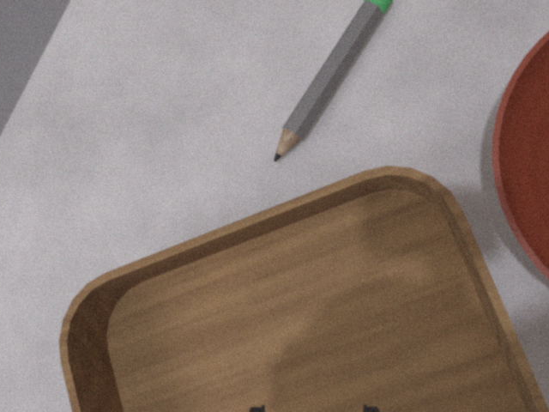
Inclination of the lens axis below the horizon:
73°
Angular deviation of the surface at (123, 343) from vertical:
90°
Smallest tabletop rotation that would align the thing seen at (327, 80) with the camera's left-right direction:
56°
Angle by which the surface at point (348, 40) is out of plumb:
89°
